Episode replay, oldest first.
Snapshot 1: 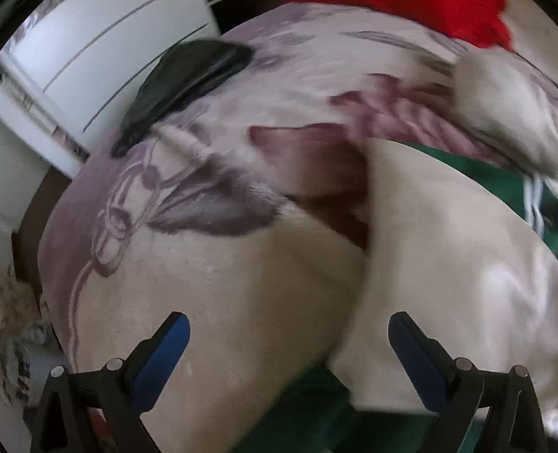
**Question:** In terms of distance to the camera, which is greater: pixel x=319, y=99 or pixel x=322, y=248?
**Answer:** pixel x=319, y=99

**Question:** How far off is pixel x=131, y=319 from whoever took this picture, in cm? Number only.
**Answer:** 22.1

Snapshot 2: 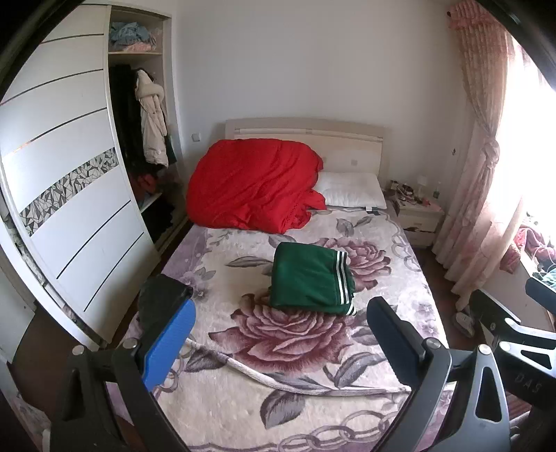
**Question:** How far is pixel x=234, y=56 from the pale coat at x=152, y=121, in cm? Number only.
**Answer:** 83.3

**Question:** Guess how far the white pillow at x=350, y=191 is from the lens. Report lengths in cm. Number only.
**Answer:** 141.1

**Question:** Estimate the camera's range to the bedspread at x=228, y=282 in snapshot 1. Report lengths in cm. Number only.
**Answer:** 21.9

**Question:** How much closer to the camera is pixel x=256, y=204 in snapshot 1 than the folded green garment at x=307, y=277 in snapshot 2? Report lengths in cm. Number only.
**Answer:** 52.0

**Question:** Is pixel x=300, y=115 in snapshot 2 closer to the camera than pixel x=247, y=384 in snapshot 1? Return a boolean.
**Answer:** false

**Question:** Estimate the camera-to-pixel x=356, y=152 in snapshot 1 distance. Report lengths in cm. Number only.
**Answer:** 25.5

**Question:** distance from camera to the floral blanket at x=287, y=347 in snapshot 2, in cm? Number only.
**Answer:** 61.9

